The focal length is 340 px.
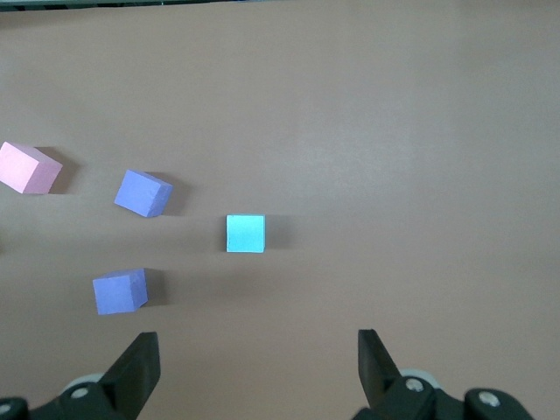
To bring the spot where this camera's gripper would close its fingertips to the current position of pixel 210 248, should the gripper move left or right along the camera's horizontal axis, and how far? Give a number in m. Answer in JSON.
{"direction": "left", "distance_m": 0.116}

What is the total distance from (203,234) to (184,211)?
5.4 cm

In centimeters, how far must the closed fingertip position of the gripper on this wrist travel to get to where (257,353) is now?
48.7

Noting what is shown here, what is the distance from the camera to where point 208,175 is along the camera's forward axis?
59.6cm

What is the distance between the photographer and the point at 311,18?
0.581 metres

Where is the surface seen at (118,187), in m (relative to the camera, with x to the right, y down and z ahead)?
(-0.290, -0.042, 0.599)

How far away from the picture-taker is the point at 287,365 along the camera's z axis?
609 millimetres

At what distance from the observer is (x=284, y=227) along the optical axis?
1.961ft

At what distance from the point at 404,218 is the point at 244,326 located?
1.127 ft

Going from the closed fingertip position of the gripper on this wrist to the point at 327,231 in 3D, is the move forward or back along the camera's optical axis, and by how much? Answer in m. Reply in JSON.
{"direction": "forward", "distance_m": 0.433}

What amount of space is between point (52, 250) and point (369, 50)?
2.182ft

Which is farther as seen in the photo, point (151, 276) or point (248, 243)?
point (151, 276)

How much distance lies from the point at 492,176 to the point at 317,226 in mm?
319

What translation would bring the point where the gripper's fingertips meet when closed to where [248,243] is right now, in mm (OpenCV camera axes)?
(-42, -9, 375)

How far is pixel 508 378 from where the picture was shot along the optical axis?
60.5 cm

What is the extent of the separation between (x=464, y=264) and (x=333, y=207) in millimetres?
253

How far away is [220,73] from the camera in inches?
23.13

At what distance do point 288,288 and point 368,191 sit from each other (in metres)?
0.222

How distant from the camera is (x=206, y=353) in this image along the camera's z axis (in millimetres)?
610

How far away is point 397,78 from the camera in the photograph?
584mm

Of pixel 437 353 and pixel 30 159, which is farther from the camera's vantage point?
pixel 437 353

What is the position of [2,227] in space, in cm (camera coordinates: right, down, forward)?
(-50.5, 3.0, 60.5)

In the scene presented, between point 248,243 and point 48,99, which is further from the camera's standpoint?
point 48,99

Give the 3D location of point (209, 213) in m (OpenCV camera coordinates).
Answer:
(-0.128, 0.003, 0.599)

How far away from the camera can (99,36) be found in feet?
1.927
